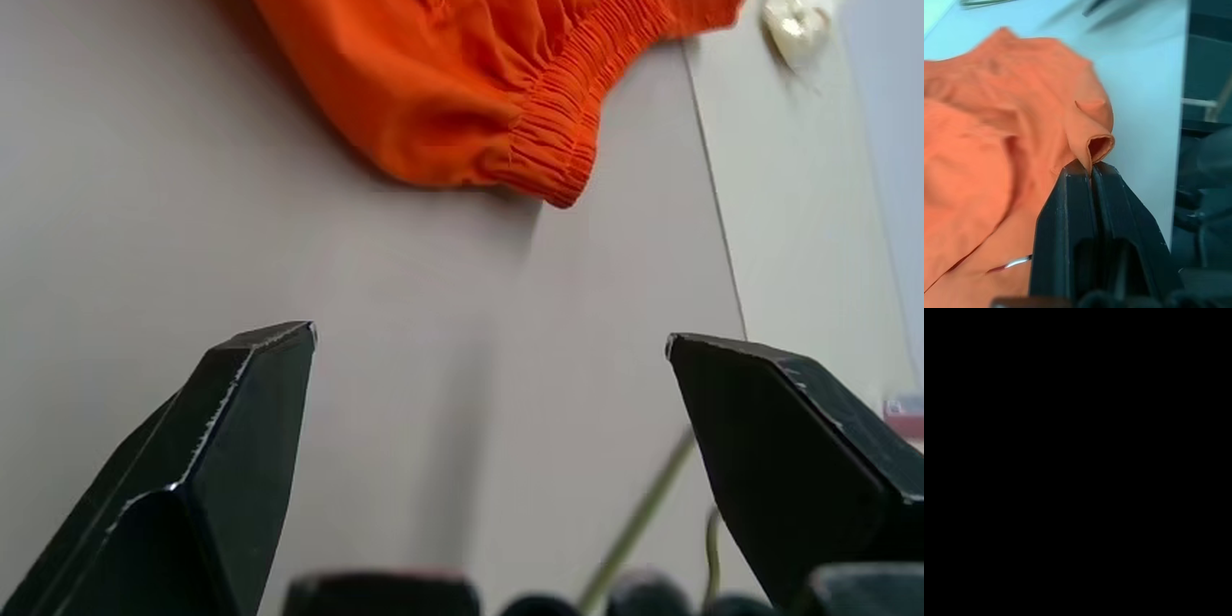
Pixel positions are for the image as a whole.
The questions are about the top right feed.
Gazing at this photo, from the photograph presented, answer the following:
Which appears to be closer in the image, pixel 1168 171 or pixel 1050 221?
pixel 1050 221

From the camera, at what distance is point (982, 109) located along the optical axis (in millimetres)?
219

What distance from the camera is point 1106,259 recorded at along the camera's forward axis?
0.207 ft

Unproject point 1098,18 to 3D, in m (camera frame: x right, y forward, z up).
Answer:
(0.027, 0.346, 0.184)

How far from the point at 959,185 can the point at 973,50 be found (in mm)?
170

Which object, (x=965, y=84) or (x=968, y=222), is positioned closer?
(x=968, y=222)

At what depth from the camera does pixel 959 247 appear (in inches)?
6.30

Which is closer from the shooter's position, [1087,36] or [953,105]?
[953,105]

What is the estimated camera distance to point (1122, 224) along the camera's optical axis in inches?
2.51

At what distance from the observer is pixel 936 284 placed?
151 millimetres

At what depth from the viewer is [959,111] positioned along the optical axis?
210mm

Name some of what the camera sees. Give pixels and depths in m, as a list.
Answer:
- shorts (971, 135): 0.196 m

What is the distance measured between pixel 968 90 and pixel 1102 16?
21.6cm

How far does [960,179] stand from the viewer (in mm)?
187

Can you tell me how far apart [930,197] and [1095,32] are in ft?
0.90

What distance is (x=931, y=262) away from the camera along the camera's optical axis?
15.9 cm

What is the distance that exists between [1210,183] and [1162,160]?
0.32 m

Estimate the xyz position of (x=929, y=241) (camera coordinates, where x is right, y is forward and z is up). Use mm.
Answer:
(-102, 167, -60)
